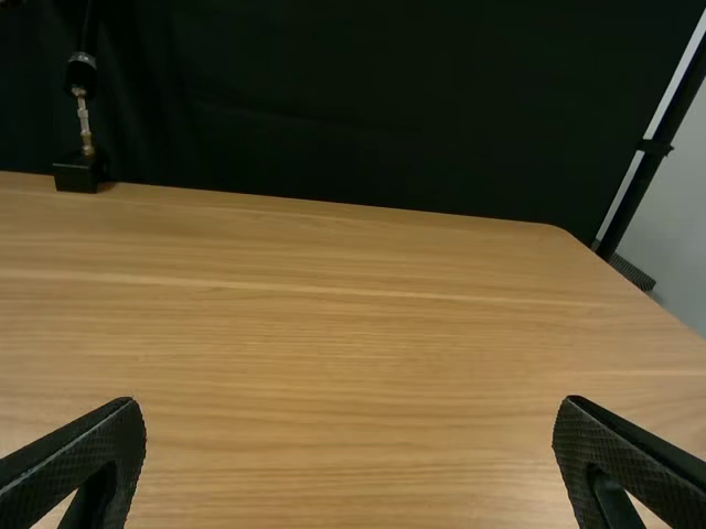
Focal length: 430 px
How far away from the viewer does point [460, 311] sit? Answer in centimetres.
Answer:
42.7 centimeters.
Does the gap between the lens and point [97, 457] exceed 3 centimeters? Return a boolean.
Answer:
True
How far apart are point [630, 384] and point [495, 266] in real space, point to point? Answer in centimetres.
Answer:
19.8 centimeters.
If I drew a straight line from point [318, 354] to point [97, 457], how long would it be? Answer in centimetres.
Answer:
26.7 centimeters.
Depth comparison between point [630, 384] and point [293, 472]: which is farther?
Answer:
Point [630, 384].
